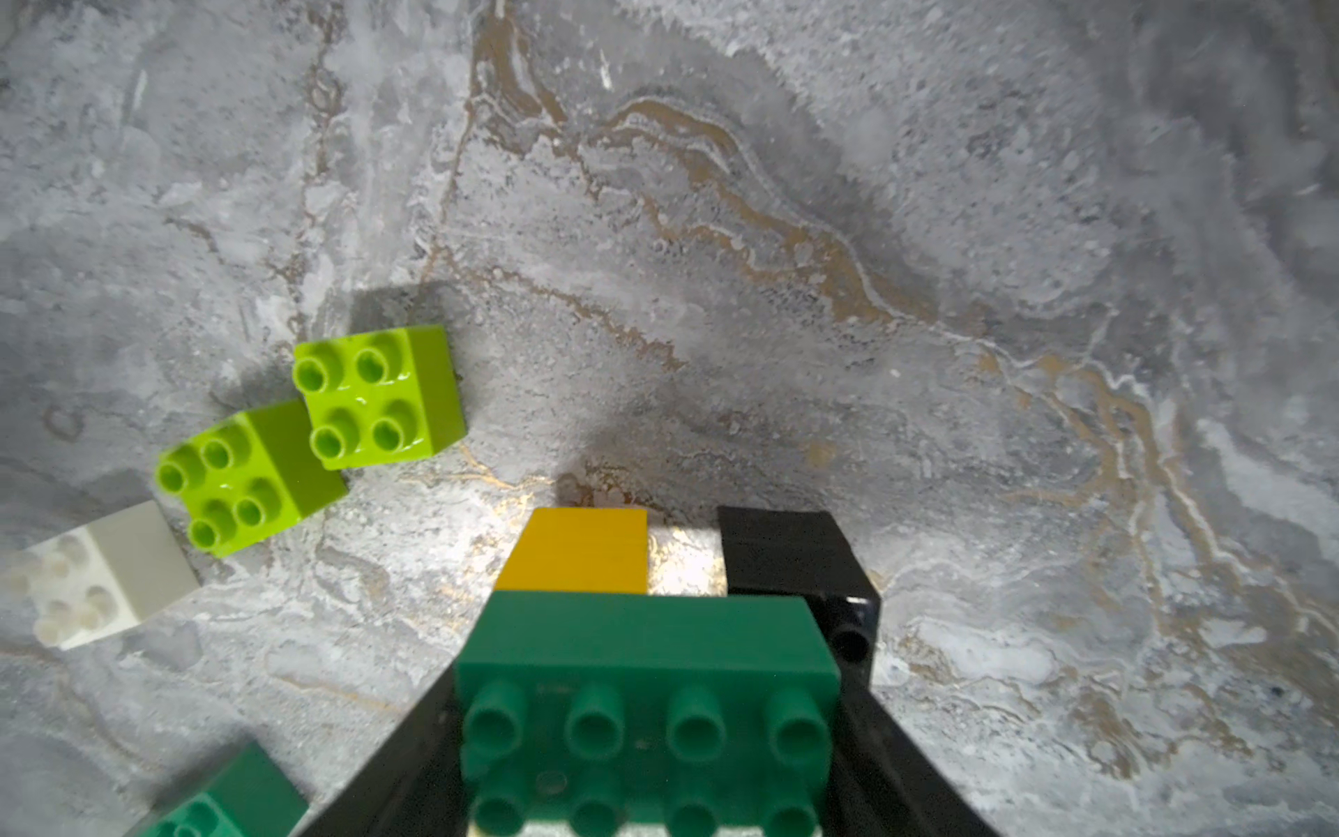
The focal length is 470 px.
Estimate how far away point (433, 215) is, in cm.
12.2
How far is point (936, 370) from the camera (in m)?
0.12
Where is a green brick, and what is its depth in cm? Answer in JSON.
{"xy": [374, 381], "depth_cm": 11.1}
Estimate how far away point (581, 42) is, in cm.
11.1
